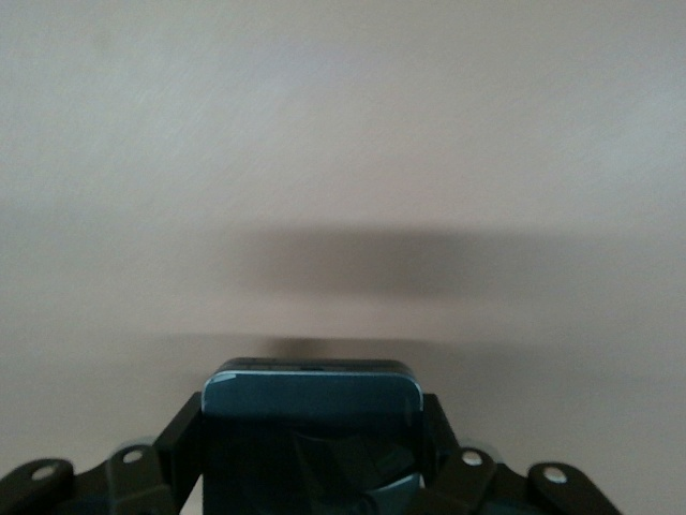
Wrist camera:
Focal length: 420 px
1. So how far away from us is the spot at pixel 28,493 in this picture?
roughly 3.7 in
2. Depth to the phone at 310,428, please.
roughly 5.2 in
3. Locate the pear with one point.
not in this picture
